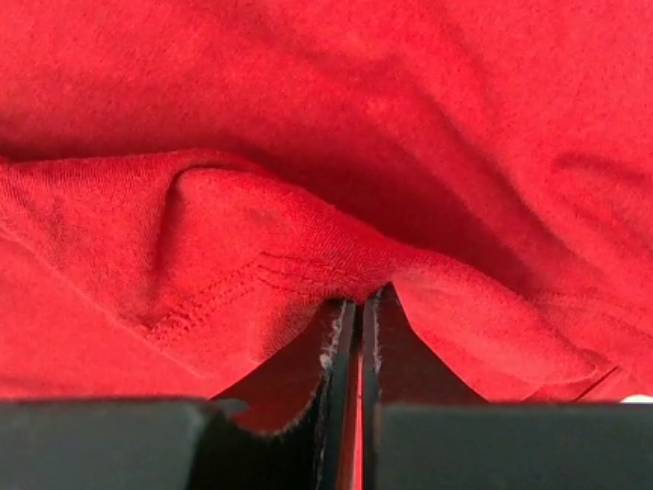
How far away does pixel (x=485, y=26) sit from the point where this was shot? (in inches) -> 6.8
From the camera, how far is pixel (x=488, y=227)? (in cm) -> 20.8
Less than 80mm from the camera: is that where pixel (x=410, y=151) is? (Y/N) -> N
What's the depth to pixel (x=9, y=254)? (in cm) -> 21.8
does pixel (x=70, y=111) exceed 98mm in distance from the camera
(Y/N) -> Y
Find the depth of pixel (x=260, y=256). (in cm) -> 17.0
